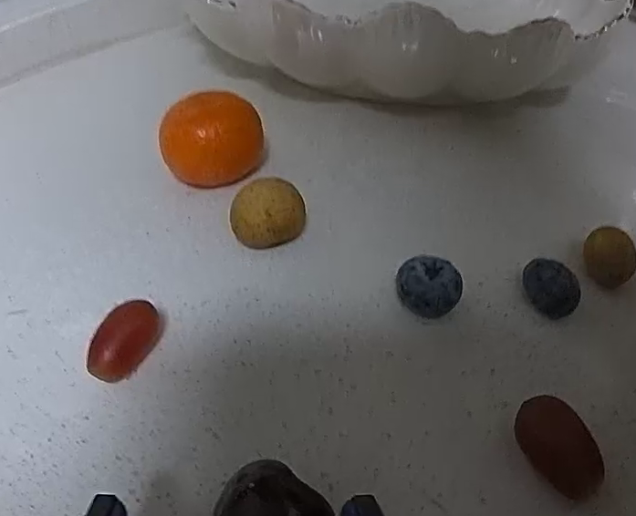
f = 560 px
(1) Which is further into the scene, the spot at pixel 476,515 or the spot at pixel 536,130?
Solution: spot at pixel 536,130
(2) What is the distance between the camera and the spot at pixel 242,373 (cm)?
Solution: 17
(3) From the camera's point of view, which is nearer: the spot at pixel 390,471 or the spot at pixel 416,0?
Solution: spot at pixel 390,471
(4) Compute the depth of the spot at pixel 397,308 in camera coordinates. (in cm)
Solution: 19
